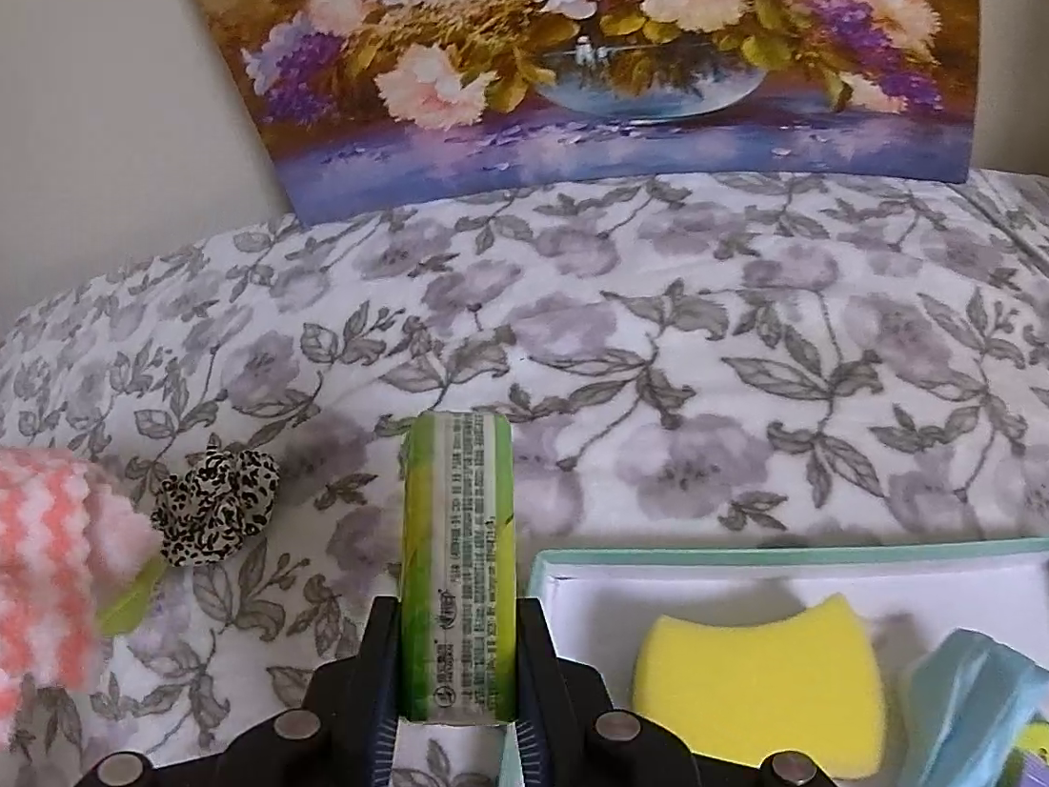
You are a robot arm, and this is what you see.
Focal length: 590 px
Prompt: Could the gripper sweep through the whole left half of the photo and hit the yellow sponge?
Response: no

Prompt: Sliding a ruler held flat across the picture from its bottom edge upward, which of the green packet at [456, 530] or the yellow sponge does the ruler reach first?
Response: the yellow sponge

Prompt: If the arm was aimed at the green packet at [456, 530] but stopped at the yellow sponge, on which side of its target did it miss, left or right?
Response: right

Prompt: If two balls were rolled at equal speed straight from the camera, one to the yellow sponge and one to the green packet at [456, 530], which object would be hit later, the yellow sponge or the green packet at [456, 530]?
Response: the yellow sponge

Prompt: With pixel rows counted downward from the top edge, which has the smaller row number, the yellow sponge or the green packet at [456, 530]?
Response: the green packet

